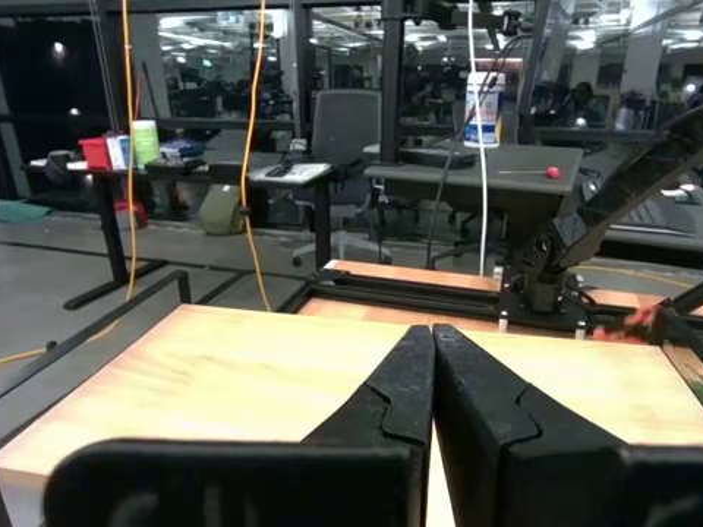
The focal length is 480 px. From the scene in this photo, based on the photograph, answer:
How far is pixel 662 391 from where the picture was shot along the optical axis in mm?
304

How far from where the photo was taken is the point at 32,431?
11.07 inches

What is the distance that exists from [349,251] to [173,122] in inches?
80.66

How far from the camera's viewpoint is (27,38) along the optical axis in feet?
12.864

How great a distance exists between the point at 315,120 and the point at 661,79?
8.200ft

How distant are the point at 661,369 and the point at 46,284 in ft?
11.669

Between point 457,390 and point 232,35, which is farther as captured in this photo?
point 232,35

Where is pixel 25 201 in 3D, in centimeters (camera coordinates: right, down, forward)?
(-309.7, -59.3, 463.9)

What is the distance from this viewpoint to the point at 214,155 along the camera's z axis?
8.260 feet

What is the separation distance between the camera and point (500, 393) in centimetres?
7.1

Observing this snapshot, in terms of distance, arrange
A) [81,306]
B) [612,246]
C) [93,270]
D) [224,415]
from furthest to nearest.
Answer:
[93,270] > [81,306] > [612,246] > [224,415]

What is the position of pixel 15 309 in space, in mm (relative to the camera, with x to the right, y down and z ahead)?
(-1931, 266, 2800)

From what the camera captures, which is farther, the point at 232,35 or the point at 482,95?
the point at 232,35

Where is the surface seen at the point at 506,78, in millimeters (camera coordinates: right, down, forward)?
(448, -536, 1348)

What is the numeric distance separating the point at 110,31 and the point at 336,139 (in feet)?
5.940

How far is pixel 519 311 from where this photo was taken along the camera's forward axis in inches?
28.43

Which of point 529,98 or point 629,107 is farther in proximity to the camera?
point 629,107

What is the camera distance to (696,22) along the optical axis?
310.9 cm

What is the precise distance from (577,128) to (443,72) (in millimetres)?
1147

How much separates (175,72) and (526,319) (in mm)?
4122

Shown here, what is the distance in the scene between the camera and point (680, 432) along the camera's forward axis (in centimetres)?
26.8

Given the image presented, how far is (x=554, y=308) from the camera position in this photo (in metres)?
0.717

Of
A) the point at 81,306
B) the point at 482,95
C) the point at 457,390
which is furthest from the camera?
the point at 81,306
